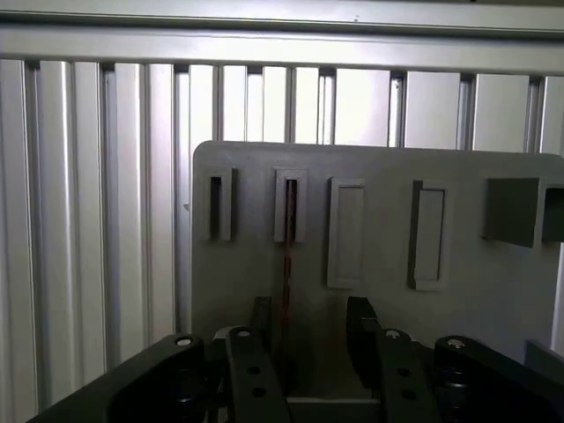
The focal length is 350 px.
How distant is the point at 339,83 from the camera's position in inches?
7.48

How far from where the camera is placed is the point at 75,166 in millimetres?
191

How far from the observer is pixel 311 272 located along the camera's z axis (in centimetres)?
19.0

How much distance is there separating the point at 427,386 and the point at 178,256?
0.150 meters

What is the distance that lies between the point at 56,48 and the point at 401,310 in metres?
0.236

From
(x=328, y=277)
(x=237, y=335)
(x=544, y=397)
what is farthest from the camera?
(x=328, y=277)

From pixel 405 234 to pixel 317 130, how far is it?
0.245ft

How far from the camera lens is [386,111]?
0.192 metres

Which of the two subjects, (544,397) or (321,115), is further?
(321,115)

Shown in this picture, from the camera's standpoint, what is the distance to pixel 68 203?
0.630ft

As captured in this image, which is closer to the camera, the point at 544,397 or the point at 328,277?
the point at 544,397

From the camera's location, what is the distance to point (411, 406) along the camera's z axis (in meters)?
0.073

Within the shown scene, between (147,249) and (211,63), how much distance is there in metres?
0.109

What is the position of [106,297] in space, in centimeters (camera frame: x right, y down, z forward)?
(-10.1, 4.7, 19.8)

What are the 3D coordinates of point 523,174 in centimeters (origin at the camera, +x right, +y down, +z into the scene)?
(13.2, -2.2, 19.0)

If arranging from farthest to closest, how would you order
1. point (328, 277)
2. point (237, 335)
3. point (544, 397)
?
point (328, 277), point (237, 335), point (544, 397)

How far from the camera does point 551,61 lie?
193mm

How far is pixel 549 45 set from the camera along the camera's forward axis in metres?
0.192

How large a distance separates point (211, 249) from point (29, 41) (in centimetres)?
14.7

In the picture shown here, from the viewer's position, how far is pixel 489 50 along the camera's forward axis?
7.52 inches

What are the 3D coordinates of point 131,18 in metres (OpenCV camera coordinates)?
(-0.080, -0.105, 0.183)

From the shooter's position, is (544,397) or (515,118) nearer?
(544,397)

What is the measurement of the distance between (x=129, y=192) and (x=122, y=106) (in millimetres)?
47
